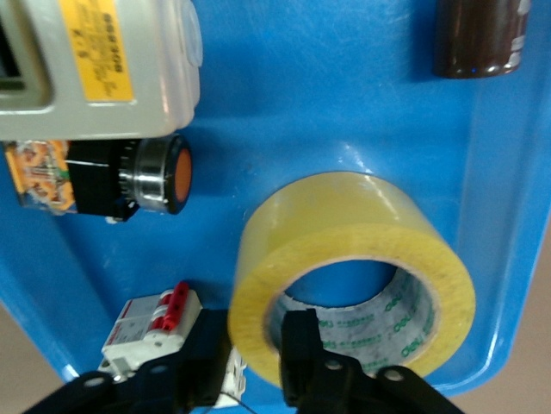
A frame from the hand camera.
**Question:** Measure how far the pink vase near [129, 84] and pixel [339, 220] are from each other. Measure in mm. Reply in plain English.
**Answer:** No pink vase in view, so I can't say.

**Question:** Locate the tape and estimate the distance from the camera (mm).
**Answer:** [344, 234], 127 mm

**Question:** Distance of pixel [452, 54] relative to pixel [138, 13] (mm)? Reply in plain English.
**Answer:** Taking depth into account, pixel [138, 13] and pixel [452, 54] are 107 mm apart.

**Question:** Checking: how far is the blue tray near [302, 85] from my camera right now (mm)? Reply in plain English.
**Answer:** From where the picture was taken, the blue tray near [302, 85] is about 144 mm away.

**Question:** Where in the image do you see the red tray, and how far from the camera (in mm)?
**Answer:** No red tray in view, so I can't say.

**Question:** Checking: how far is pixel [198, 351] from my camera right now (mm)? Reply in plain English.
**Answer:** The estimated depth of pixel [198, 351] from the camera is 117 mm.

